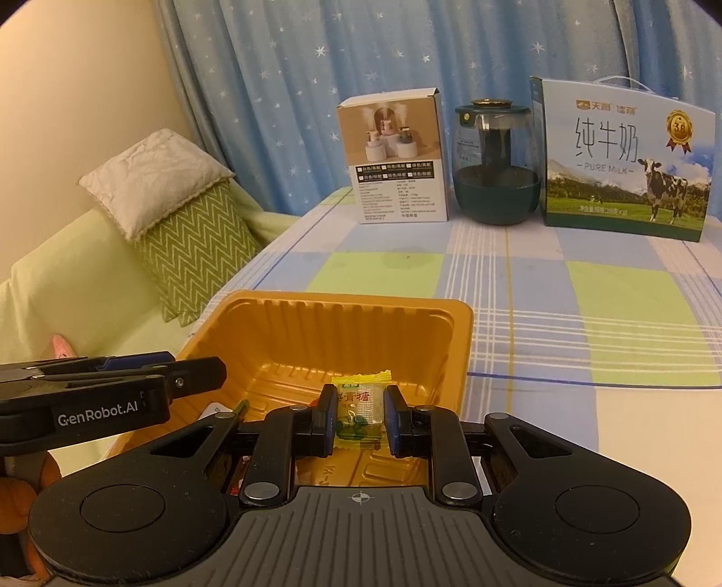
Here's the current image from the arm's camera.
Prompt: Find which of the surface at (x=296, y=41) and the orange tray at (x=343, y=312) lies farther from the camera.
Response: surface at (x=296, y=41)

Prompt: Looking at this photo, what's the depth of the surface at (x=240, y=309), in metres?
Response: 0.290

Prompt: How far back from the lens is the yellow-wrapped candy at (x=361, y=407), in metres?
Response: 0.136

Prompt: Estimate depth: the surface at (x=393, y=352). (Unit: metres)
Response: 0.253

